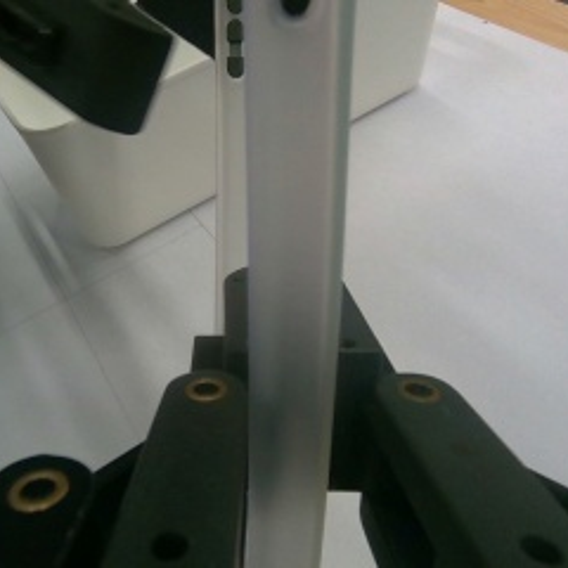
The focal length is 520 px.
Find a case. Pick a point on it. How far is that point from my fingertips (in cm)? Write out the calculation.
Where the fingertips would meet: pixel (271, 313), depth ~ 11.2 cm
Case: pixel (297, 211), depth ~ 6.5 cm
Forward = object depth - fingertip depth = 6.5 - 11.2 = -4.7 cm
Right of the fingertips ~ -0.1 cm
Down from the fingertips ~ -1.6 cm
Total distance = sqrt(forward**2 + right**2 + down**2) = sqrt((-4.7)**2 + (-0.1)**2 + (-1.6)**2) = 5.0 cm
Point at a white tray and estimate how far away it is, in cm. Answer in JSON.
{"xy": [133, 166], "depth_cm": 27.5}
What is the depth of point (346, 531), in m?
0.201
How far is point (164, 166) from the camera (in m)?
0.286
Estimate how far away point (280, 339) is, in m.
0.072
